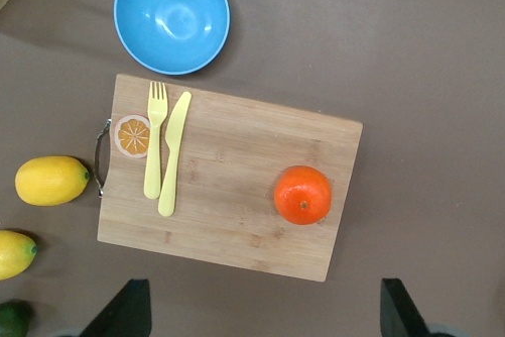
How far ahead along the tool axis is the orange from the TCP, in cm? Estimated 31.6 cm.
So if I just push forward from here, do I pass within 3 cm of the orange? no
